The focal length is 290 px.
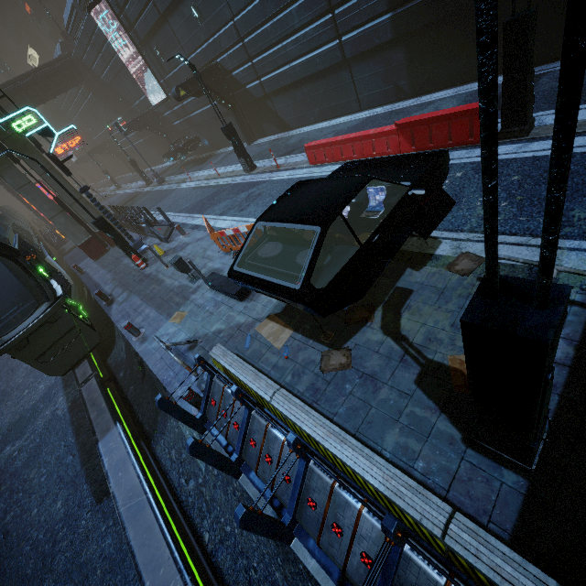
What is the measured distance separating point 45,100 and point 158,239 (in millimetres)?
29244

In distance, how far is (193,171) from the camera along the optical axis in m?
23.3

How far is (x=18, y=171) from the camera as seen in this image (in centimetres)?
1443

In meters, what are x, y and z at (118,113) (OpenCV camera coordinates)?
(-19.57, -20.08, 32.88)

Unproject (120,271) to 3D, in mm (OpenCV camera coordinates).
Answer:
(-8279, -1032, 14055)

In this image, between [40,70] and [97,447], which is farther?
[40,70]

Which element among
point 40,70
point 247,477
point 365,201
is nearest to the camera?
point 247,477

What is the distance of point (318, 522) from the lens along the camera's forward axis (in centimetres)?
331

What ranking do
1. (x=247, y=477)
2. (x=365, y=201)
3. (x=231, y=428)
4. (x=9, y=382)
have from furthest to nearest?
(x=9, y=382) → (x=365, y=201) → (x=231, y=428) → (x=247, y=477)

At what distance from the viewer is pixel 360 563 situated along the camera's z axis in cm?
290

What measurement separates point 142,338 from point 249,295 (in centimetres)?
369

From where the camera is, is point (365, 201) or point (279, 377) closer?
point (365, 201)

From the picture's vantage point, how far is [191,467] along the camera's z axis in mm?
5980

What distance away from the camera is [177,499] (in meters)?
5.85

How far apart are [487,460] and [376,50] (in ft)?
50.1

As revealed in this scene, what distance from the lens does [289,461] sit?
371 centimetres

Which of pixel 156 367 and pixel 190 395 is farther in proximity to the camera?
pixel 156 367

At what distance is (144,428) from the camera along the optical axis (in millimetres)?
7617

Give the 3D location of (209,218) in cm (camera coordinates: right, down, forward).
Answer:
(-392, -349, 1371)

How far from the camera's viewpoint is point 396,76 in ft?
41.5

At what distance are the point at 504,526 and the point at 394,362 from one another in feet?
7.26

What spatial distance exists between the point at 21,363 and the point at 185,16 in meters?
21.3

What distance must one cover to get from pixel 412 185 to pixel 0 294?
1253 centimetres
